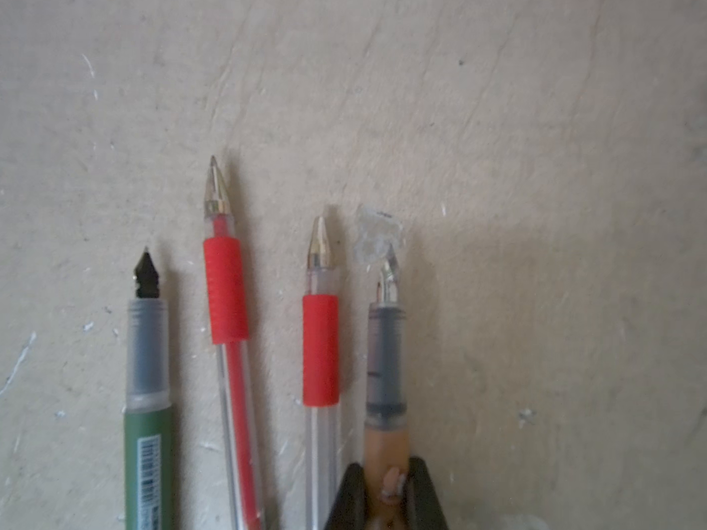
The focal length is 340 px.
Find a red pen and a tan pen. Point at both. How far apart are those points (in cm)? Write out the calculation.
Red pen: at (224, 254), depth ≈ 10.0 cm
Tan pen: at (387, 434), depth ≈ 8.5 cm
Offset in the image plane ≈ 6.5 cm
Depth offset = 10.0 - 8.5 = 1.5 cm
Distance = √(offset in the image plane² + depth offset²) = √(6.5² + 1.5²) = 6.7 cm
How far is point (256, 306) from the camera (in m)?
0.107
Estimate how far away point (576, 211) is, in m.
0.103
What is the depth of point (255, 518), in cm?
9.7
